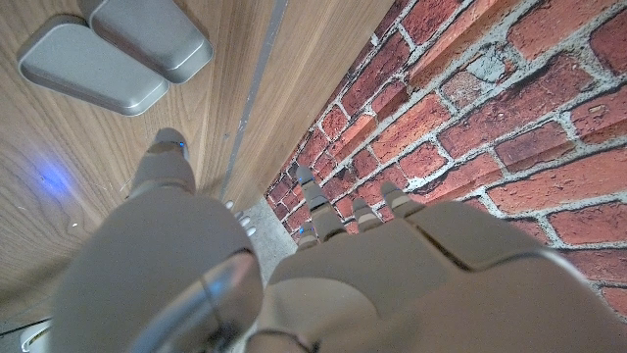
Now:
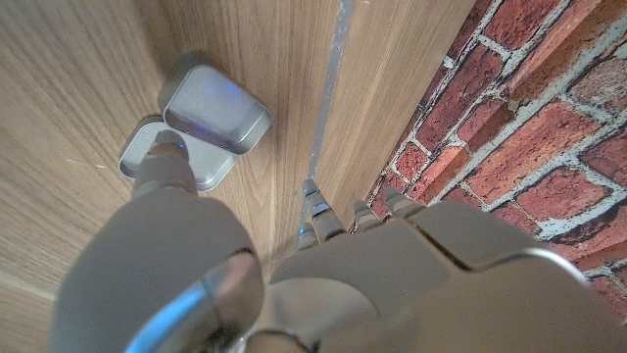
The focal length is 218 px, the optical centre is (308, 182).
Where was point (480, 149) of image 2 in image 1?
[384, 120]
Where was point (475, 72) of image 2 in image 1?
[391, 55]
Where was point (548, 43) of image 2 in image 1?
[437, 47]
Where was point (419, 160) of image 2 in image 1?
[341, 122]
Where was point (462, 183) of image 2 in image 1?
[368, 146]
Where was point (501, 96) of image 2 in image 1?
[404, 80]
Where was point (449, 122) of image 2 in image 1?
[367, 93]
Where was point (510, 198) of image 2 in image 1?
[396, 161]
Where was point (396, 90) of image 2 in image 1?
[330, 53]
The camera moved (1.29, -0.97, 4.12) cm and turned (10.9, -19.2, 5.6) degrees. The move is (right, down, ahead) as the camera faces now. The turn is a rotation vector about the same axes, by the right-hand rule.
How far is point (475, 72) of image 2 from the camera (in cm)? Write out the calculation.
In image 1: (391, 55)
Lens distortion: small, but non-square pixels can throw off triangulation
Depth ≈ 36.0 cm
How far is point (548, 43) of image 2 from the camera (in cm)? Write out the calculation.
In image 1: (437, 47)
Lens distortion: small, but non-square pixels can throw off triangulation
Depth ≈ 28.7 cm
